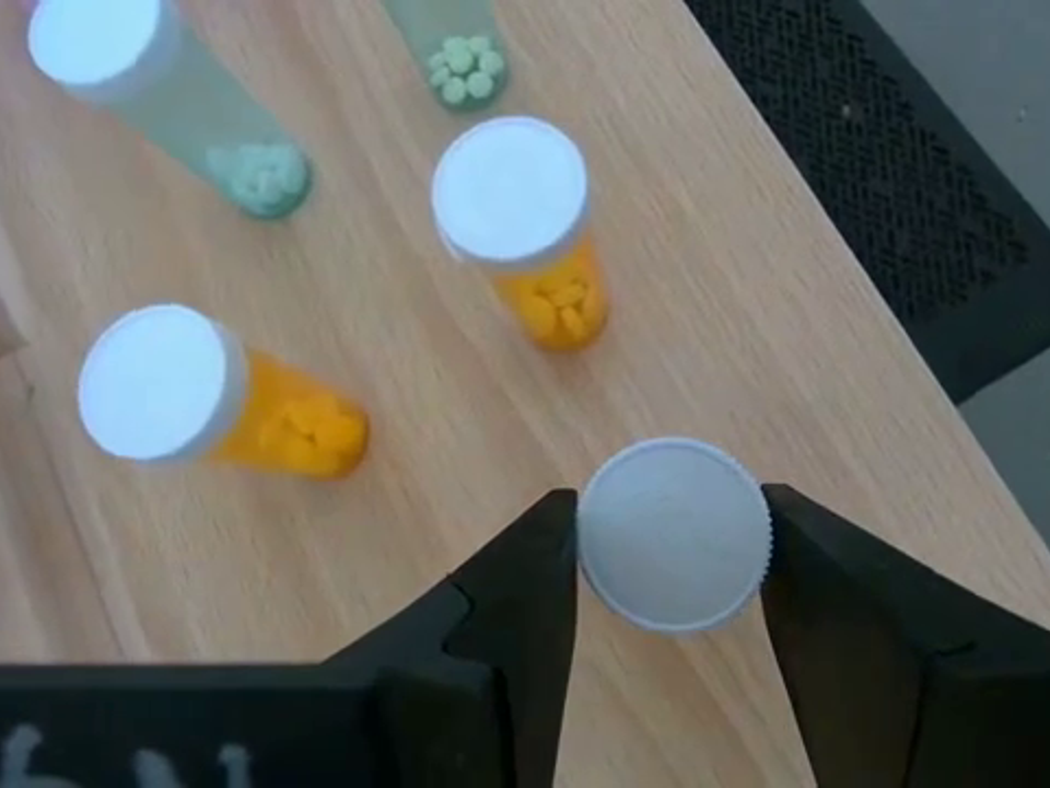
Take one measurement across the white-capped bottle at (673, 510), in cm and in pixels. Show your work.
True span ≈ 2.8 cm
Endpoints: (673, 436), (673, 631)
Span in the image = 631 - 436 = 195 px
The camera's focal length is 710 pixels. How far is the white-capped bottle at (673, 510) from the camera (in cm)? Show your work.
Distance from the camera = focal length · true span / span in the image = 710 · 2.8 / 195 = 10.2 cm
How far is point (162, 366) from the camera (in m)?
0.12
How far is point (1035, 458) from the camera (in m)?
1.06
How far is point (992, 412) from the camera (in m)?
1.08
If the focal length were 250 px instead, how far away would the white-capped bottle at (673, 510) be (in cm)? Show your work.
Distance from the camera = focal length · true span / span in the image = 250 · 2.8 / 195 = 3.6 cm
